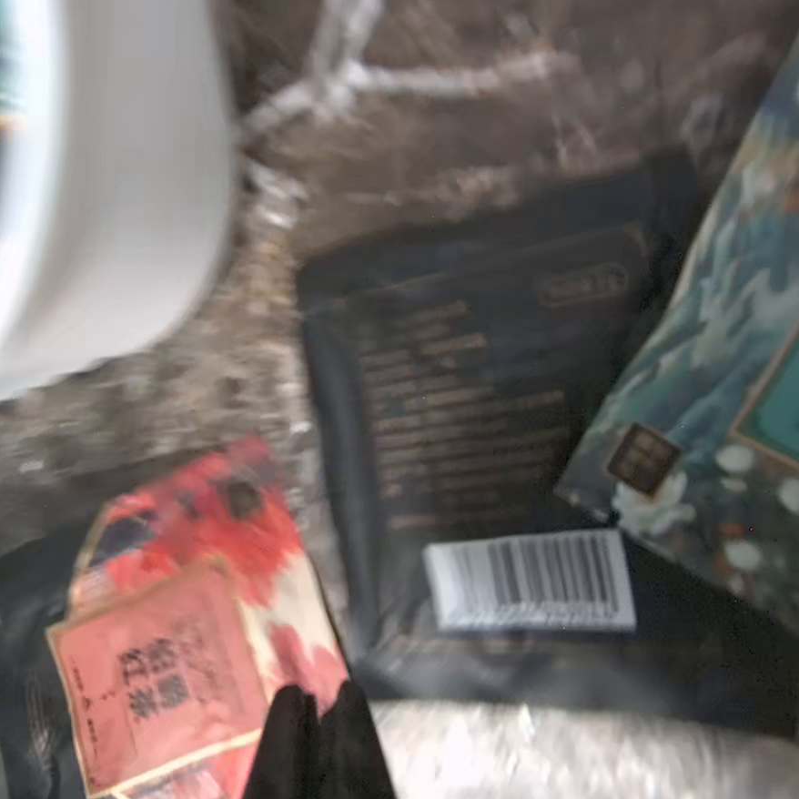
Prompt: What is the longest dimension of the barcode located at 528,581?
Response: Best guess, 3.6 cm.

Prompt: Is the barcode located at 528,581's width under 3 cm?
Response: Yes.

